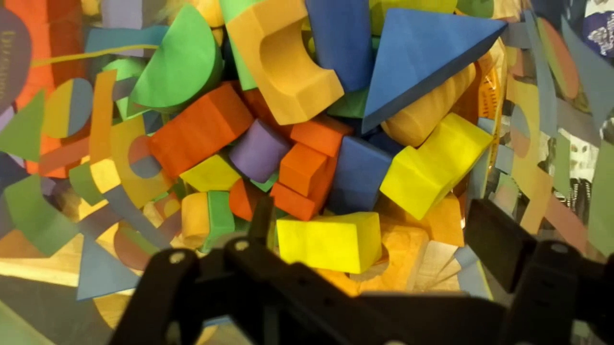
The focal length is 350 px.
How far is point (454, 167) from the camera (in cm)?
24.9
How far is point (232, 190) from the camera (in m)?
0.298
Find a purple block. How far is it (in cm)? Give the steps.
Location: (259, 152)
Edges: (243, 173), (276, 133)
Size in the image = sqrt((276 - 243)**2 + (173 - 133)**2) = 52 px
Real size ~ 3.9 cm
Distance from the camera = focal length * real size / size in the image = 350 * 3.9 / 52 = 26.2 cm
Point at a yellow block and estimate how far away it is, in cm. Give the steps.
Location: (333, 242)
Edges: (280, 249), (380, 241)
Size in the image = sqrt((380 - 280)**2 + (249 - 241)**2) = 100 px
Real size ~ 8.0 cm
Distance from the camera = focal length * real size / size in the image = 350 * 8.0 / 100 = 28.0 cm
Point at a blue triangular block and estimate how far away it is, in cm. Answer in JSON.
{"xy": [433, 42], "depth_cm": 21.2}
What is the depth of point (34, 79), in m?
0.170
